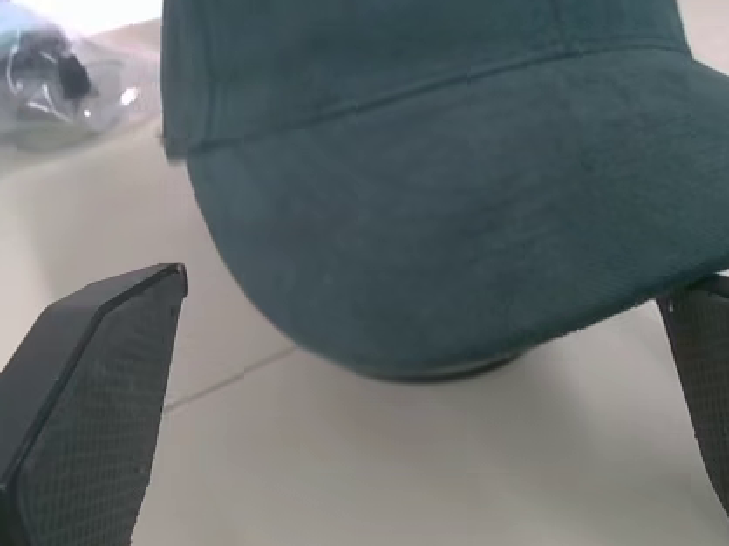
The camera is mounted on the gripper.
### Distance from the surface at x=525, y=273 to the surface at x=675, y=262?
2.2 centimetres

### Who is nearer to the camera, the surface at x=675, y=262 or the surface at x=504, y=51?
the surface at x=675, y=262

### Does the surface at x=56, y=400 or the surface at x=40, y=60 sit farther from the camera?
the surface at x=40, y=60

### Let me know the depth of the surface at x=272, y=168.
17.1 centimetres

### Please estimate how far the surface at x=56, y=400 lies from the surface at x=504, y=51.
12.8 centimetres

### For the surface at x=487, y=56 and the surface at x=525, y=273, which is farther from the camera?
the surface at x=487, y=56

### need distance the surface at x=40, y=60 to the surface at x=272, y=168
27.4 centimetres

